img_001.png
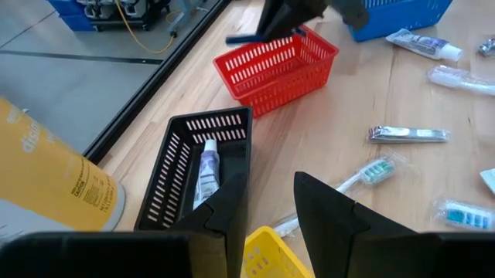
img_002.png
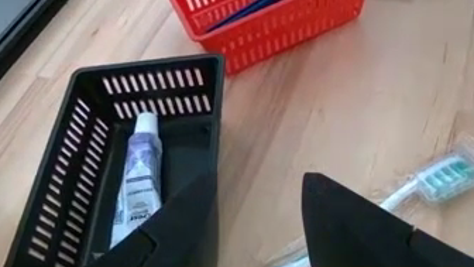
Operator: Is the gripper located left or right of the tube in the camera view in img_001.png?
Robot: left
